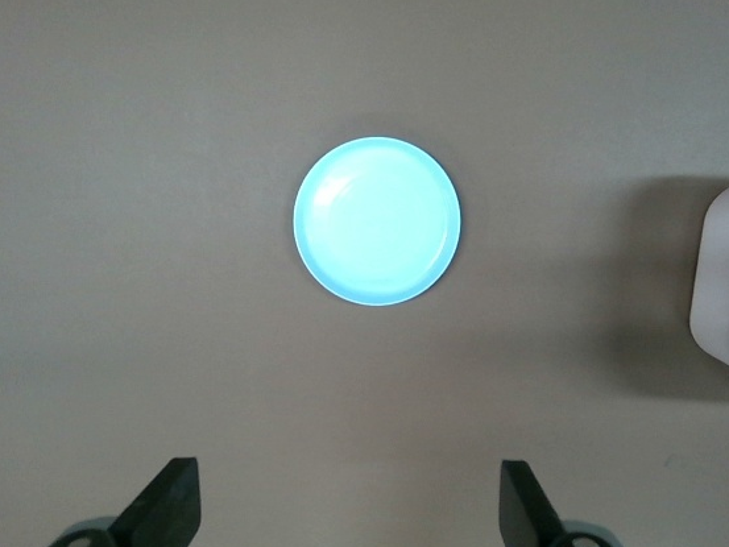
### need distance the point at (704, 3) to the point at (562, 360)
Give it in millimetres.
Around 412 mm.

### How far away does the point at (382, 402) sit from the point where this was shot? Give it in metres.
0.610 m, roughly.

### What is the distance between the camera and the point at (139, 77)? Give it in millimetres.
Somewhere near 590 mm.

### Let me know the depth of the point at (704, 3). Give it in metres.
Its depth is about 0.538 m.

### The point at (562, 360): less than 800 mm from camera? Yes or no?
Yes

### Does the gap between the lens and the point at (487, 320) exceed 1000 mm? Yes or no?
No

